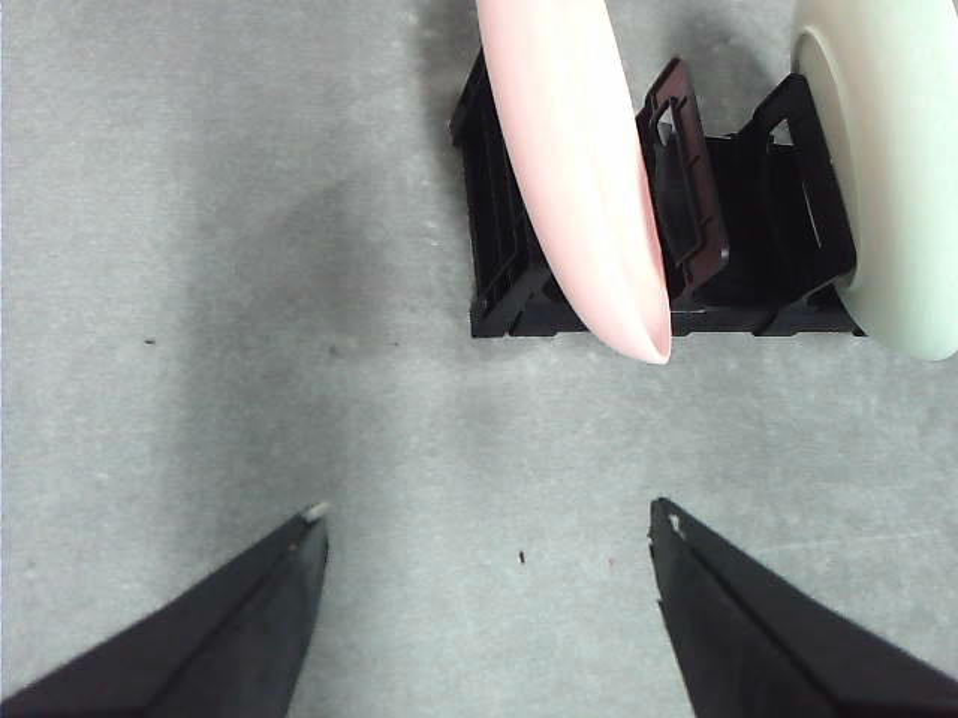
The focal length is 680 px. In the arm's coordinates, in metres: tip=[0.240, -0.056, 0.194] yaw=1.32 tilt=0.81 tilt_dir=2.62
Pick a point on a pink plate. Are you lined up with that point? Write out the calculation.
Pink plate: at (560, 90)
Spot straight below the gripper: (375, 600)
Offset right in the image: about 0.024 m
Offset up in the image: about 0.127 m
Image right, in the arm's axes = (cos(yaw), sin(yaw)) = (cos(1.32), sin(1.32)) = (0.248, 0.969)
Image up, in the arm's axes = (-sin(yaw), cos(yaw)) = (-0.969, 0.248)
Move = offset right * image right + offset up * image up = 0.024 * (0.248, 0.969) + 0.127 * (-0.969, 0.248) = (-0.117, 0.055) m
Target = tip + move = (0.240, -0.056) + (-0.117, 0.055) = (0.123, -0.001) m
Distance to move = sqrt((-0.117)^2 + 0.055^2) = 0.129 m
Lined up (within 0.02 m)? 0.129 >= 0.02, so no
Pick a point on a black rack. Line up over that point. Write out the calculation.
Black rack: at (750, 208)
Spot straight below the gripper: (375, 600)
Offset right in the image: about 0.188 m
Offset up in the image: about 0.206 m
Image right, in the arm's axes = (cos(yaw), sin(yaw)) = (cos(1.32), sin(1.32)) = (0.248, 0.969)
Image up, in the arm's axes = (-sin(yaw), cos(yaw)) = (-0.969, 0.248)
Move = offset right * image right + offset up * image up = 0.188 * (0.248, 0.969) + 0.206 * (-0.969, 0.248) = (-0.153, 0.233) m
Target = tip + move = (0.240, -0.056) + (-0.153, 0.233) = (0.087, 0.177) m
Distance to move = sqrt((-0.153)^2 + 0.233^2) = 0.279 m
Lined up before moving (within 0.02 m)? 0.279 >= 0.02, so no
